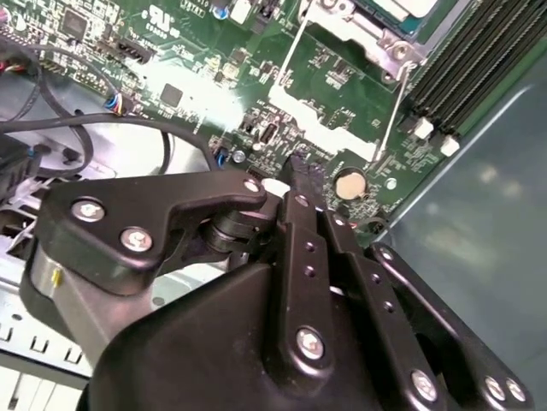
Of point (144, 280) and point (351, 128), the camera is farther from point (351, 128).
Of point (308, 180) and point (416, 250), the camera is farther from point (416, 250).
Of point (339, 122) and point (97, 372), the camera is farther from point (339, 122).
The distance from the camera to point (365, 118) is 20.2 centimeters.
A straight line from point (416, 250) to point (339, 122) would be 8.9 centimeters long.
